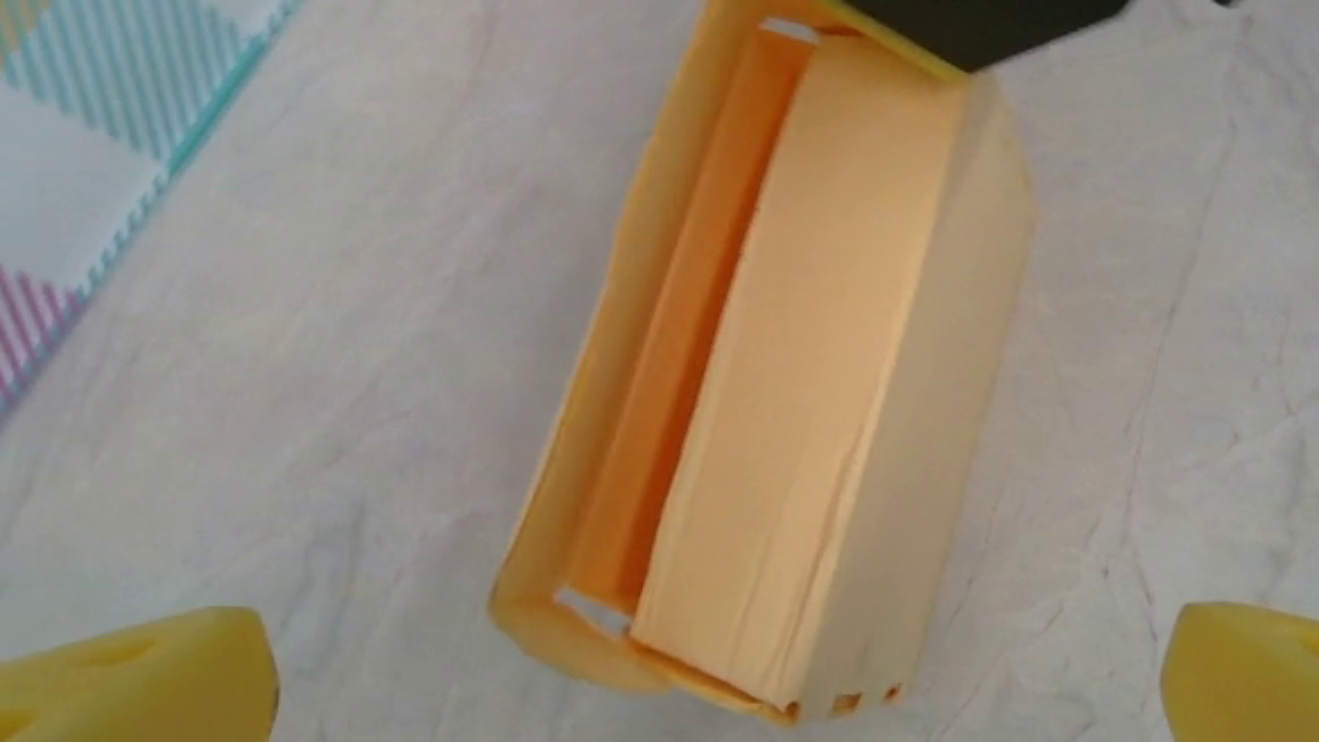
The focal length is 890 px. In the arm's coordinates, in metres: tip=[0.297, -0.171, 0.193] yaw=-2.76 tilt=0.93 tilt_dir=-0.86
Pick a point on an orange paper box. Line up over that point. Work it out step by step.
Orange paper box: at (790, 363)
Going straight down, the gripper lands at: (973, 680)
Error right in the picture ≈ -0.013 m
Error up in the picture ≈ 0.058 m
Picture right, in the arm's axes = (cos(yaw), sin(yaw)) = (cos(-2.76), sin(-2.76)) = (-0.928, -0.372)
Picture up, in the arm's axes = (-sin(yaw), cos(yaw)) = (0.372, -0.928)
Move = error right * picture right + error up * picture up = -0.013 * (-0.928, -0.372) + 0.058 * (0.372, -0.928) = (0.034, -0.049) m
Goal = tip + move = (0.297, -0.171) + (0.034, -0.049) = (0.331, -0.220) m
Length of the move = sqrt(0.034^2 + (-0.049)^2) = 0.060 m
Already lined up (within 0.02 m)? 0.060 >= 0.02, so no
